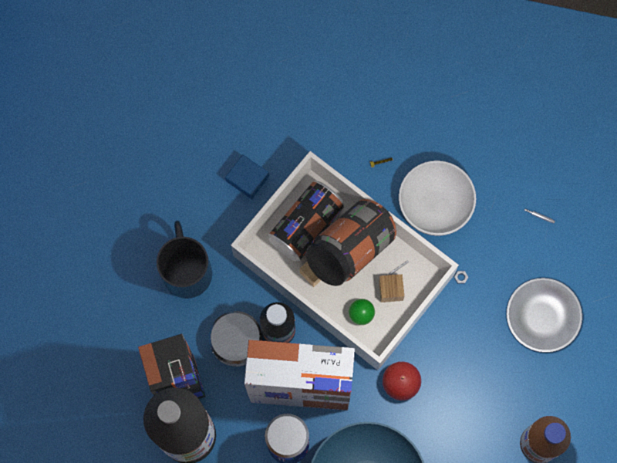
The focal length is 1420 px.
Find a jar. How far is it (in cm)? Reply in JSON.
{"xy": [351, 242], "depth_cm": 217.9}
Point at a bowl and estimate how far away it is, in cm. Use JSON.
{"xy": [437, 197], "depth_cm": 233.2}
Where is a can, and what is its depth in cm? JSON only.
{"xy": [306, 220], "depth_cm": 225.7}
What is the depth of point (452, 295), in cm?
229.5
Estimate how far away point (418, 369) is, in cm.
226.6
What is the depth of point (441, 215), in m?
2.324
